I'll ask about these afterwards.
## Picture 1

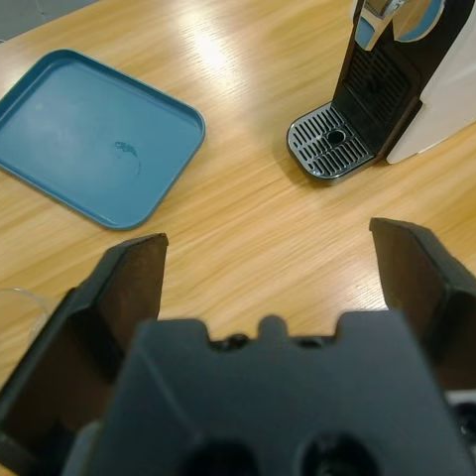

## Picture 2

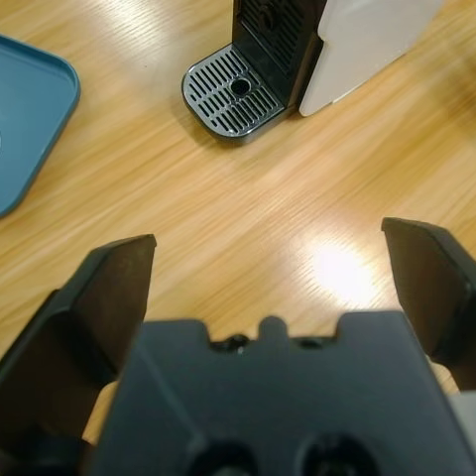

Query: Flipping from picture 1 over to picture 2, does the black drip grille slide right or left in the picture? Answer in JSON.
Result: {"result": "left"}
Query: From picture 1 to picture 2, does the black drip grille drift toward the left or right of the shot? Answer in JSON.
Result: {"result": "left"}
